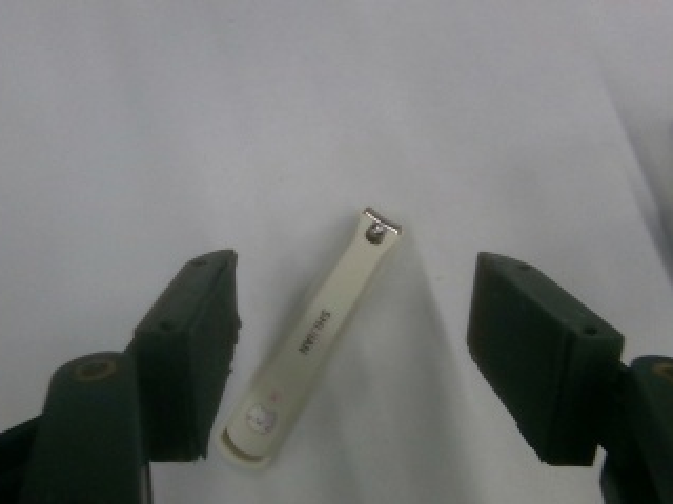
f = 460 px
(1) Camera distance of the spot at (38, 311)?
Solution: 4.7 inches.
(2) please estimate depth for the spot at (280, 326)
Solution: 4.9 inches.
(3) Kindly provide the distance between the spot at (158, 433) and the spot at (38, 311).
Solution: 3.1 inches.
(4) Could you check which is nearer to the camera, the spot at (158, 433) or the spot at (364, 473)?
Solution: The spot at (158, 433).
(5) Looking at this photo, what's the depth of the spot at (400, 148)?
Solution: 5.2 inches.
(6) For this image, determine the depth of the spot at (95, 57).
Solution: 5.2 inches.
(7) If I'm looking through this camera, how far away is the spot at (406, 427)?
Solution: 4.7 inches.
